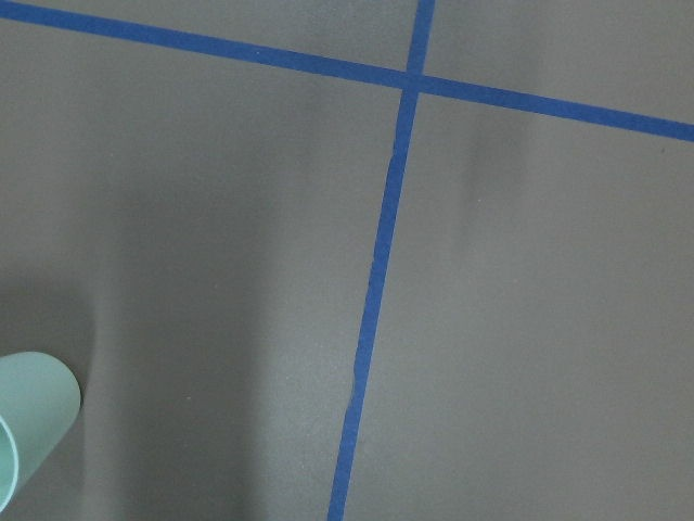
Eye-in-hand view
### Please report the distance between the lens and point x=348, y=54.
29.5 cm

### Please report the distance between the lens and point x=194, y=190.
30.1 cm

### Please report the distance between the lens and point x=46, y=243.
30.1 cm

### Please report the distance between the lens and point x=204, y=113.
29.6 cm

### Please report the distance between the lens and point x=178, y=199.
30.1 cm

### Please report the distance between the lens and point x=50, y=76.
29.1 cm

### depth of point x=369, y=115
30.0 cm

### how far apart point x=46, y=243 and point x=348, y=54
21.4 cm

